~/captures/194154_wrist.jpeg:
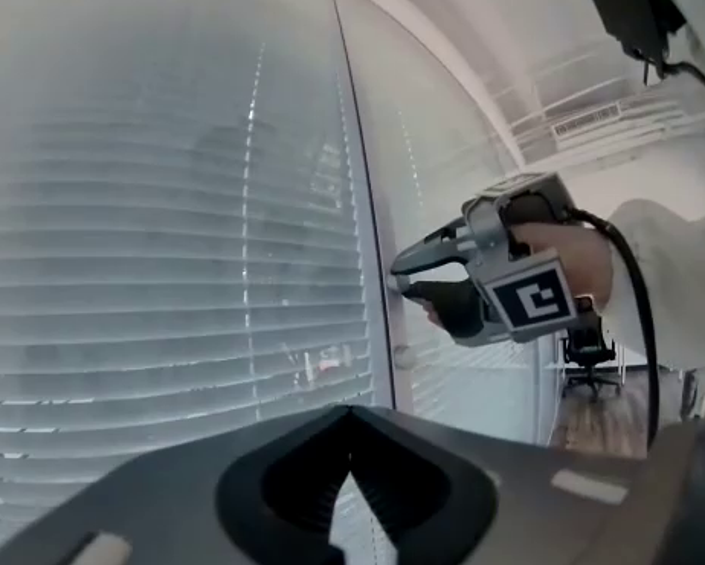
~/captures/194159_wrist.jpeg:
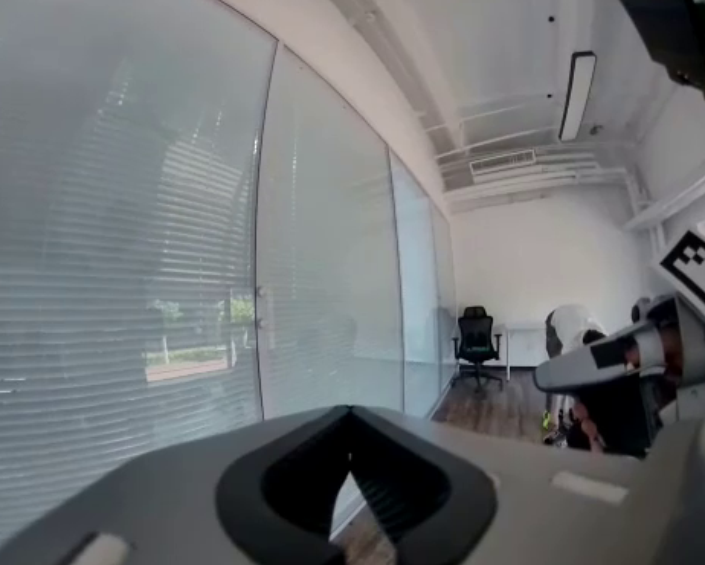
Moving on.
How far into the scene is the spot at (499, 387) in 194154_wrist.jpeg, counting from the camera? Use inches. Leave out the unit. 19.0
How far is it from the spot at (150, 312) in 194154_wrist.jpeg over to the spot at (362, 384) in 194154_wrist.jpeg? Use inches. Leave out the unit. 8.1
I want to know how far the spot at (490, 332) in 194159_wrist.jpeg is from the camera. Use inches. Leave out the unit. 96.8
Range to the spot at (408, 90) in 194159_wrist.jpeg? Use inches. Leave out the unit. 74.3
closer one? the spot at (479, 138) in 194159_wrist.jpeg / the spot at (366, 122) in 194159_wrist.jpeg spot at (366, 122) in 194159_wrist.jpeg
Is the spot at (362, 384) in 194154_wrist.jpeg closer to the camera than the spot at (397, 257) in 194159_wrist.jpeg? Yep.
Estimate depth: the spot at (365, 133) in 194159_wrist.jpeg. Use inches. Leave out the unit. 46.2
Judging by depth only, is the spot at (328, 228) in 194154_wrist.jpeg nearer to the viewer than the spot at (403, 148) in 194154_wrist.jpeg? Yep.
